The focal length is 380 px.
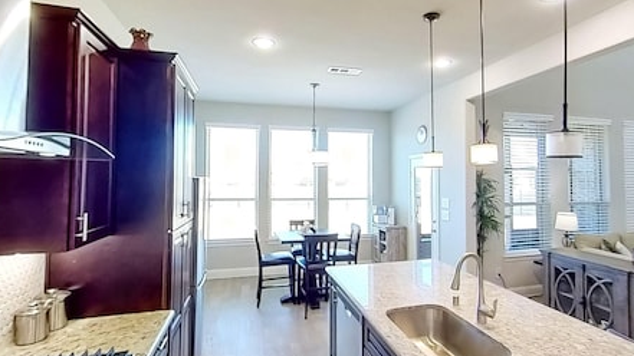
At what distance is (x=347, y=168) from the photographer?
732cm

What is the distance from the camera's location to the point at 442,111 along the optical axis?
5.44m

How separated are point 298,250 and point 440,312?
13.0 feet

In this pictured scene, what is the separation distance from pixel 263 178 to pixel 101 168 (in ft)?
15.8

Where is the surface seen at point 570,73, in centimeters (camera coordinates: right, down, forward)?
(388, -160, 545)

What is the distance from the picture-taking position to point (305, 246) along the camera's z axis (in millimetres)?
5056

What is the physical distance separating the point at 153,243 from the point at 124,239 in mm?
152

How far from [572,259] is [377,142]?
4085 mm

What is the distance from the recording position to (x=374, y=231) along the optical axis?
287 inches

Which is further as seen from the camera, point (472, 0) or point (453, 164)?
point (453, 164)

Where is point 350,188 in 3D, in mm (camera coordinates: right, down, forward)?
(668, 201, 7317)

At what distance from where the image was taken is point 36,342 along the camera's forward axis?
189 cm

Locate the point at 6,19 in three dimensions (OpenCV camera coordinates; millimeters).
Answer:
(-864, -448, 1139)

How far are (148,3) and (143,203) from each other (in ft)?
5.38

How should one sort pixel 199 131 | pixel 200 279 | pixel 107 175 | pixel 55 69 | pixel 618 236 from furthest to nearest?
pixel 199 131 > pixel 618 236 > pixel 200 279 > pixel 107 175 > pixel 55 69

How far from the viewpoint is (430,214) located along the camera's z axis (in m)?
5.89

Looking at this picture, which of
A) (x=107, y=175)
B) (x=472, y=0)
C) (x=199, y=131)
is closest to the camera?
(x=107, y=175)

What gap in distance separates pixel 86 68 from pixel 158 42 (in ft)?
7.12

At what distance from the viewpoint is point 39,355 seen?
176cm

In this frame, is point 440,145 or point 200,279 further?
point 440,145

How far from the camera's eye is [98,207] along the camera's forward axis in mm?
2041

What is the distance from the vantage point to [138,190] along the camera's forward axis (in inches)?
89.6

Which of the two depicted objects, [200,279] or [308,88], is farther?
[308,88]
